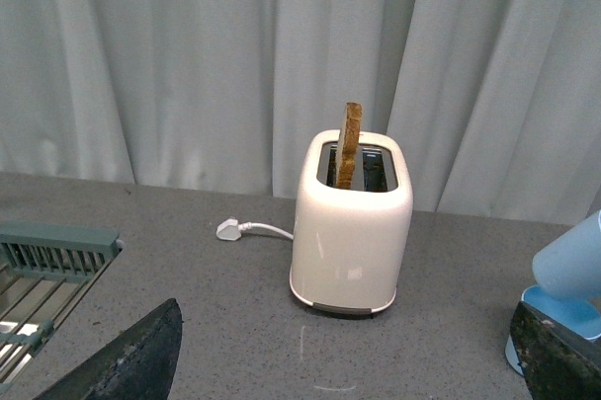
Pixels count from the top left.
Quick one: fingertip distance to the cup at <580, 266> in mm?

362 mm

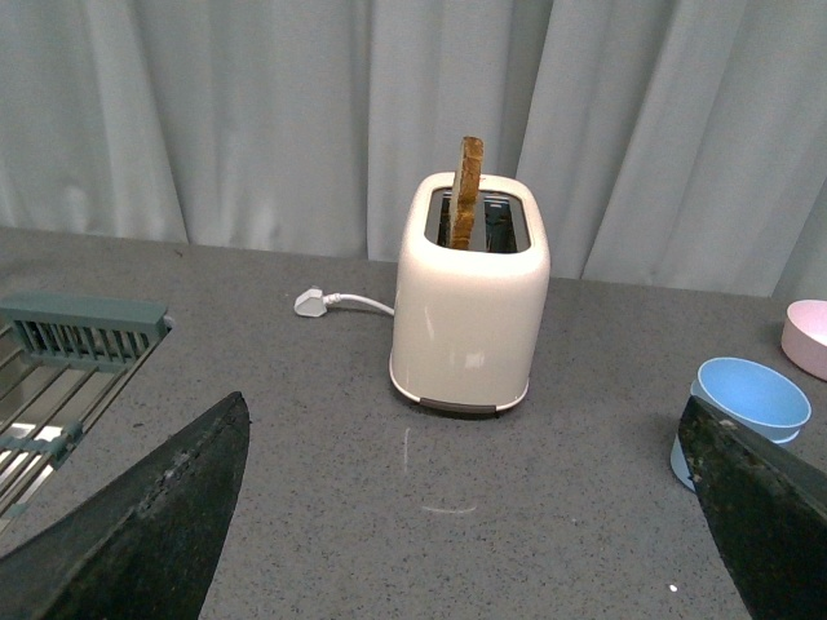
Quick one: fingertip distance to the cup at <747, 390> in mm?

427 mm

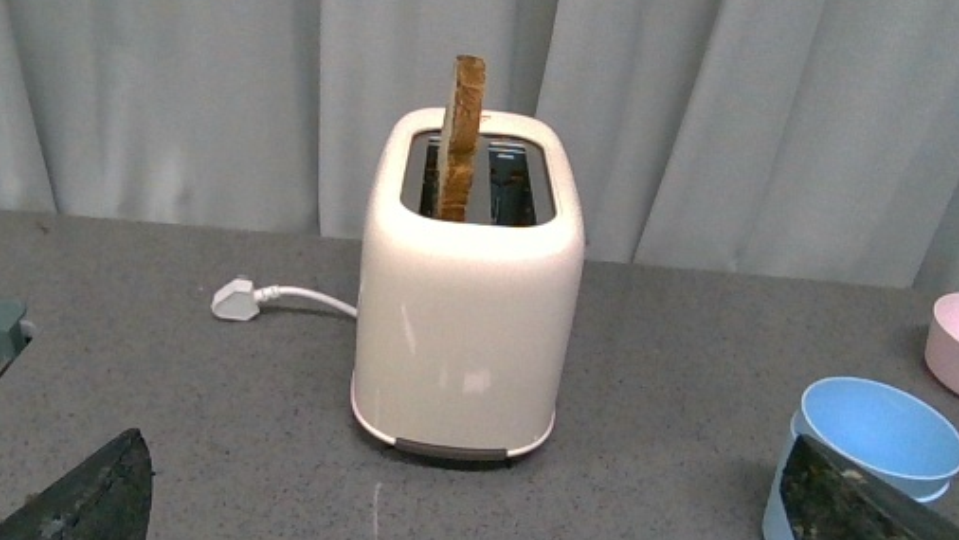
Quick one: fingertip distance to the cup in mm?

422 mm

